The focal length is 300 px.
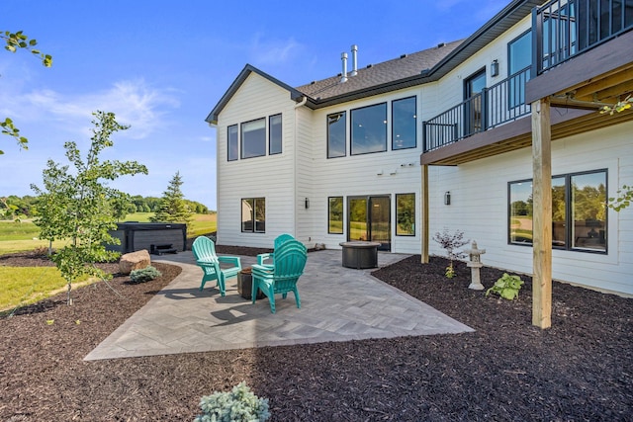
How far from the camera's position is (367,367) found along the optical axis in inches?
112

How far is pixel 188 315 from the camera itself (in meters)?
4.40

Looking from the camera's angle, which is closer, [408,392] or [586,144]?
[408,392]

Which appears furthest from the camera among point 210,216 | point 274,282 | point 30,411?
point 210,216

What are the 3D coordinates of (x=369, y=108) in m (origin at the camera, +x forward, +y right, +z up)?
(10.96, 1.94, 3.77)

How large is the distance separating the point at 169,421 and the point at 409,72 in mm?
11262

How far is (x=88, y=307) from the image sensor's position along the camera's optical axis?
15.1 feet

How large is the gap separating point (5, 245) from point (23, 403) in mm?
14916

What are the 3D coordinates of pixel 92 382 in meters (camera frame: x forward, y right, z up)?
(2.60, -1.94, -1.49)

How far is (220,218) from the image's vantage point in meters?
13.3

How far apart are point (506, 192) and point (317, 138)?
705 centimetres

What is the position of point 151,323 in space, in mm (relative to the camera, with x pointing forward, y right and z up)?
(4066, -2236, -1531)

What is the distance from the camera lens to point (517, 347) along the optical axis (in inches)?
128

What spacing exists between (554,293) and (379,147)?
693 centimetres

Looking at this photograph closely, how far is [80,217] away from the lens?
4.65 meters

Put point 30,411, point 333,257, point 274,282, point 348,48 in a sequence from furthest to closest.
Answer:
1. point 348,48
2. point 333,257
3. point 274,282
4. point 30,411

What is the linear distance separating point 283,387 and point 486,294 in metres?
4.07

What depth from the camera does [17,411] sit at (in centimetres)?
222

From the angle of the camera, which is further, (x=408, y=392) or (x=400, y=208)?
(x=400, y=208)

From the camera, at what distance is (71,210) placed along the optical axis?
15.0 feet

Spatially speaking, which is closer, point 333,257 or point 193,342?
point 193,342

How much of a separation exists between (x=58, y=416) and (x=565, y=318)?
551 cm

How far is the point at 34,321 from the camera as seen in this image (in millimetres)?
4016
